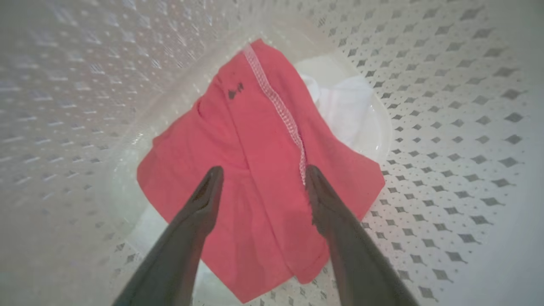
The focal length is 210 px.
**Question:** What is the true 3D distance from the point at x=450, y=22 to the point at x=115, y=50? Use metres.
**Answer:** 0.170 metres

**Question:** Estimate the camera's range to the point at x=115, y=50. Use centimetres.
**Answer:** 9.9 centimetres

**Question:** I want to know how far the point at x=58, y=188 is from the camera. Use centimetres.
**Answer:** 12.6 centimetres

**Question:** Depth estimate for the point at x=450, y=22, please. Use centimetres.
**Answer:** 10.3 centimetres

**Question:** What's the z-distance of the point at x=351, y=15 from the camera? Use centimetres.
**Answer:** 13.8 centimetres

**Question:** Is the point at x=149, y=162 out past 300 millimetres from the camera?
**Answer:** no

